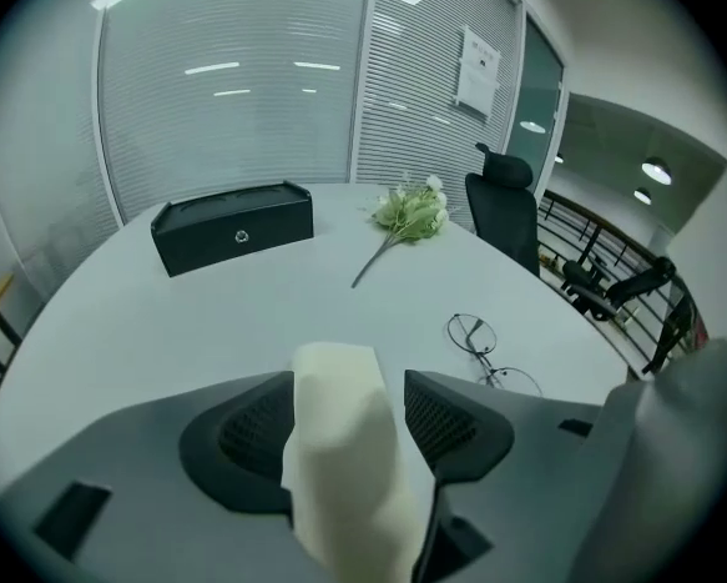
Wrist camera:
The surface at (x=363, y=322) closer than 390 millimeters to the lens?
yes

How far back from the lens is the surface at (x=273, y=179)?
678 millimeters

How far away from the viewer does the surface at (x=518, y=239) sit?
674 millimeters

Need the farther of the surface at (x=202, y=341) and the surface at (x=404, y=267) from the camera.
the surface at (x=404, y=267)

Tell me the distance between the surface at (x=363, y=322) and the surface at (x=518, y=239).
861 millimeters

